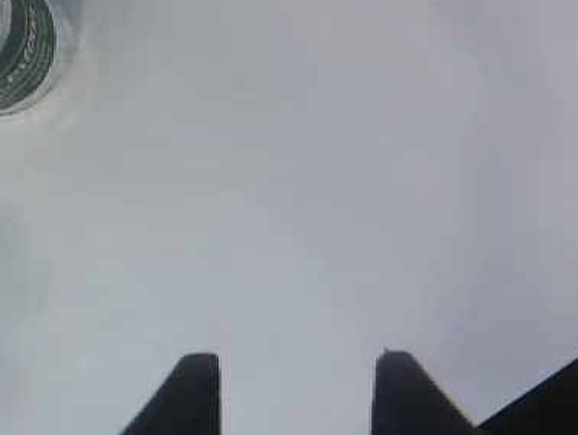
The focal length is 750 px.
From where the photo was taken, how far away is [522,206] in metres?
0.352

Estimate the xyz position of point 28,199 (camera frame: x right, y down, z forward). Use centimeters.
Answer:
(-11.9, -0.8, 34.5)

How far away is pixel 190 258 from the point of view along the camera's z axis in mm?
348

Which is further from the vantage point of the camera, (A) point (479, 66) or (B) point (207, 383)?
(A) point (479, 66)

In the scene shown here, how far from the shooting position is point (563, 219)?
353 millimetres

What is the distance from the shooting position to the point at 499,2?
347mm

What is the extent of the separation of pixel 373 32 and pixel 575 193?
0.392 ft

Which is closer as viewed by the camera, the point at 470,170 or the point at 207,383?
the point at 207,383

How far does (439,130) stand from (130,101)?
14.3cm

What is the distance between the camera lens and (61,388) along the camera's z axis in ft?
1.147

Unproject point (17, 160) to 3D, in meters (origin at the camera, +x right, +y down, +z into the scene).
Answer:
(-0.124, -0.026, 0.344)

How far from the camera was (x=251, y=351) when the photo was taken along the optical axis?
35.1cm

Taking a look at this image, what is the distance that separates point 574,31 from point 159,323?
0.767ft

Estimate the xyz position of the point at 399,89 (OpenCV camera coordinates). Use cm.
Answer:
(5.1, -5.9, 34.7)

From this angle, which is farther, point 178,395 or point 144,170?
point 144,170

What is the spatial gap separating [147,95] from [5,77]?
76 millimetres

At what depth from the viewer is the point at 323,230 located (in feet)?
1.147

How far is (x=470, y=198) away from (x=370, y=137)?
54mm

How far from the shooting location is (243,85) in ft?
1.132

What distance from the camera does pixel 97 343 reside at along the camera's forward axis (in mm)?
349

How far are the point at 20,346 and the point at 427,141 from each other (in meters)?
0.210
